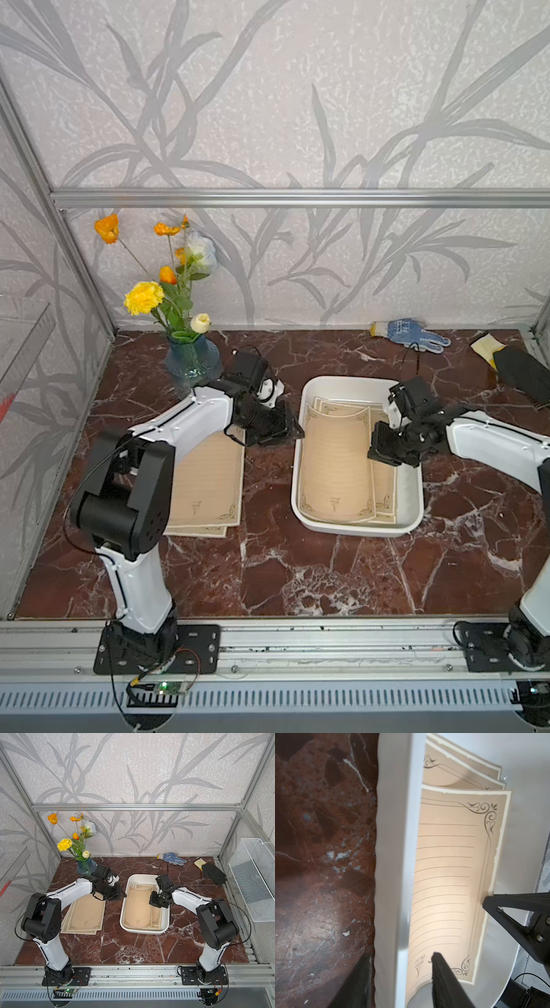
<question>How do the point at (x=532, y=817) and the point at (x=496, y=976) compare, which is closer to the camera?</question>
<answer>The point at (x=532, y=817)</answer>
<question>Order the point at (x=435, y=974) and the top stationery paper at (x=446, y=880) by distance to the camera: which is closest?</question>
<answer>The point at (x=435, y=974)</answer>
<question>Judging from the image, how far is the top stationery paper at (x=446, y=880) from the point at (x=508, y=739)? I need it in inches.</question>
<answer>Roughly 6.4 inches</answer>
<question>Assess if the point at (x=304, y=905) is at a larger distance from the camera than the point at (x=525, y=897). Reply YES or NO.</question>
<answer>NO</answer>
<question>i need the depth for the point at (x=361, y=739)
I need it in inches.</question>
<answer>Roughly 4.8 inches</answer>
